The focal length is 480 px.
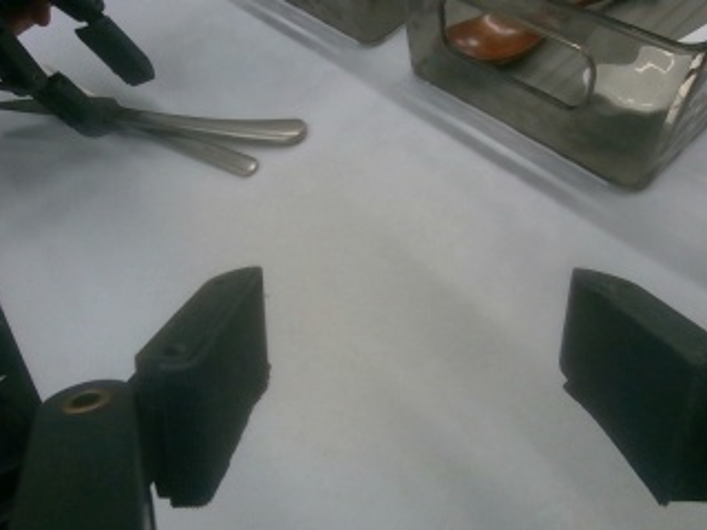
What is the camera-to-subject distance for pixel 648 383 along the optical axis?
0.242 feet

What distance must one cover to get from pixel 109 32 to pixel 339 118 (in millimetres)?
142

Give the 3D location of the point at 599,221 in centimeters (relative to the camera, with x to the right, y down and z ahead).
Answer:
(11.1, -1.9, 21.2)

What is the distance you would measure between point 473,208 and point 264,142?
0.425 ft

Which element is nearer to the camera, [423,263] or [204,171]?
[423,263]

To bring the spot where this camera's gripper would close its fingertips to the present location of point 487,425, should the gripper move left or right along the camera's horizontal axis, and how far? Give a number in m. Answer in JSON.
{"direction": "right", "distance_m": 0.038}

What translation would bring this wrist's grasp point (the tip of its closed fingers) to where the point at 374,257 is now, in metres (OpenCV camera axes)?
(-0.003, -0.010, 0.116)

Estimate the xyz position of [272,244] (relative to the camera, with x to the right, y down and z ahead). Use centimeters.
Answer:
(-4.0, -1.1, 24.5)

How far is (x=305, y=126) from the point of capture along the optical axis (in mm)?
279

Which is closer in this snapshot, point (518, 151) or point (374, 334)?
point (374, 334)

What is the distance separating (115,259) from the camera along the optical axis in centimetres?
26.2

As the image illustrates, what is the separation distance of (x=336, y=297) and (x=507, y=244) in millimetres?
81

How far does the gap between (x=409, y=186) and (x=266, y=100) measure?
0.121m

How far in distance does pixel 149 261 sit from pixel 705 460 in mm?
248

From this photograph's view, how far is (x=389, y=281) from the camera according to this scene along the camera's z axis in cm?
21.9

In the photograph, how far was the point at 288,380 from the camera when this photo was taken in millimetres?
205

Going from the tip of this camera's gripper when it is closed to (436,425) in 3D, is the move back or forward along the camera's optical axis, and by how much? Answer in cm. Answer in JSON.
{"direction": "forward", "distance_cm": 7.1}

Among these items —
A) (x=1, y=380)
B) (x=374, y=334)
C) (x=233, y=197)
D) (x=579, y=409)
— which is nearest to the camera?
(x=579, y=409)

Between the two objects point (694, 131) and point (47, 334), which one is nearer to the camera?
point (694, 131)

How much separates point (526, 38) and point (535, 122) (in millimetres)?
62

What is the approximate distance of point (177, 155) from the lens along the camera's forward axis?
0.295 metres

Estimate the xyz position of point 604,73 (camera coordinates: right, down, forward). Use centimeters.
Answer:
(9.7, -7.4, 18.1)

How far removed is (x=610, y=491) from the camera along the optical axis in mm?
160

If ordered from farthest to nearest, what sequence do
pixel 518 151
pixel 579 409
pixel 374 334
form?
pixel 518 151
pixel 374 334
pixel 579 409

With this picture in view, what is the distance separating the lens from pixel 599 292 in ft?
0.280

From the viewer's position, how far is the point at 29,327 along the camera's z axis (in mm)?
250

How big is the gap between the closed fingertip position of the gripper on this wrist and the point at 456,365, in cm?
9.3
